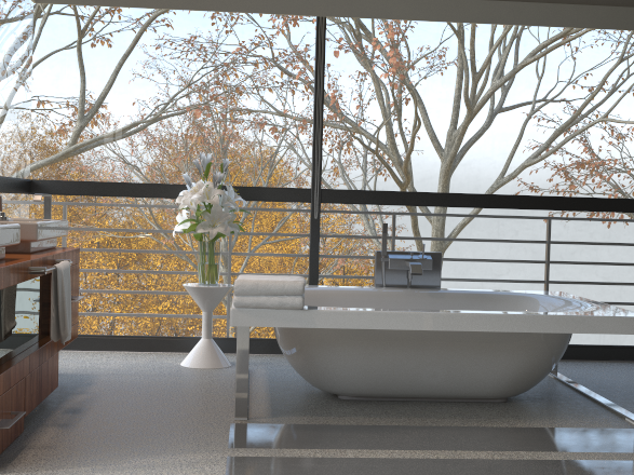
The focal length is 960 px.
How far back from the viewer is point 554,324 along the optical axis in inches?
172

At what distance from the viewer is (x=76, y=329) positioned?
5092 mm

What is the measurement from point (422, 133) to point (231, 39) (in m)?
1.83

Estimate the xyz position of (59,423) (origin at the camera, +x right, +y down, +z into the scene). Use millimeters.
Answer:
(-1105, 801, 4124)

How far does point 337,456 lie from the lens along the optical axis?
3.72 meters

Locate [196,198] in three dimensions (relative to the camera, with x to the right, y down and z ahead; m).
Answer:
(-0.70, -0.23, 5.56)

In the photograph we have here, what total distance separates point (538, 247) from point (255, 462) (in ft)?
16.1

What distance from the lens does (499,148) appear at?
26.1ft

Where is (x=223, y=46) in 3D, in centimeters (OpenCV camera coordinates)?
(-80, -162, 814)

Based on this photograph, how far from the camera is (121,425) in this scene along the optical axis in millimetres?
4115

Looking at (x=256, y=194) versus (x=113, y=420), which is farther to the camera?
(x=256, y=194)

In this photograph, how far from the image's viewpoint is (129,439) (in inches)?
153

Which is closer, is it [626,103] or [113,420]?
[113,420]

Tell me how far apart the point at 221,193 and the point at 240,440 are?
77.6 inches

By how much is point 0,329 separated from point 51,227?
3.39ft

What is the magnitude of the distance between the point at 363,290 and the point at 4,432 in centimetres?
238

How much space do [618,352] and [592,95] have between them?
1361 centimetres

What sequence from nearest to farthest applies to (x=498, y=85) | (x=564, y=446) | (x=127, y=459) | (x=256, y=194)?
(x=127, y=459) → (x=564, y=446) → (x=256, y=194) → (x=498, y=85)

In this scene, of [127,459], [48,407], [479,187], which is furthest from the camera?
[479,187]

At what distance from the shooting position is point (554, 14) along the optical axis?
621 centimetres

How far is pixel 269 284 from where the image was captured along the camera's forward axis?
14.0 feet

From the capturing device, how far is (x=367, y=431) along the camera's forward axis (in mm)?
4144

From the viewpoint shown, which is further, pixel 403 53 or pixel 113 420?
pixel 403 53
